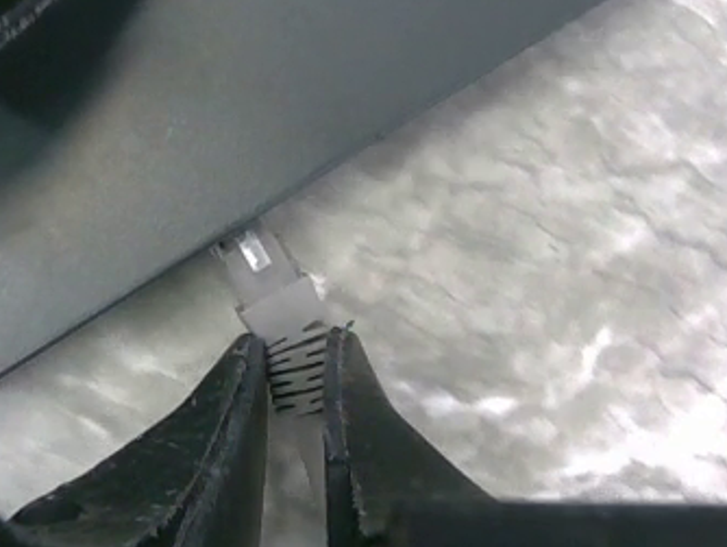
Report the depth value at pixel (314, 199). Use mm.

About 161 mm.

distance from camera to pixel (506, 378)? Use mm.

About 169 mm.

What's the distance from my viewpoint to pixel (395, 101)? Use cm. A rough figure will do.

About 14 cm.

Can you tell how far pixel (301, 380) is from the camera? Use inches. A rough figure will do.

About 6 in.

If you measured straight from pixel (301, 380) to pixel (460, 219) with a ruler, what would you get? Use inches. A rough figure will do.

About 2 in.

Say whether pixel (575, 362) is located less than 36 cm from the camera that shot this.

Yes.

